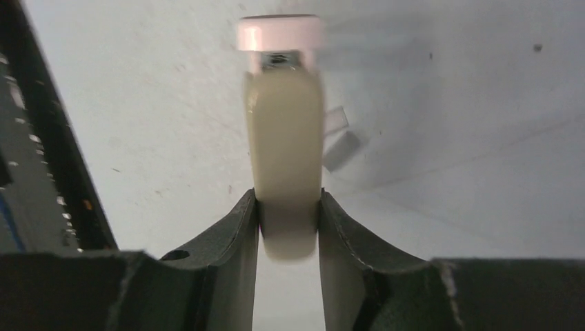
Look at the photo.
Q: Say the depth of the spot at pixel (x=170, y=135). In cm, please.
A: Looks like 22.0 centimetres.
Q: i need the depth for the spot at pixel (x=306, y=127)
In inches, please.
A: About 4.0 inches.
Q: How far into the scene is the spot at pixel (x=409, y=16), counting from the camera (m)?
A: Looks like 0.175 metres.
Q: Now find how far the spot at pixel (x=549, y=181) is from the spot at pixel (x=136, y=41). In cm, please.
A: Approximately 28.7 centimetres.
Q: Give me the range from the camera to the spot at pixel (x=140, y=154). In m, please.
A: Approximately 0.228 metres.
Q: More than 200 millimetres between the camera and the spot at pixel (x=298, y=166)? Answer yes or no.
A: no
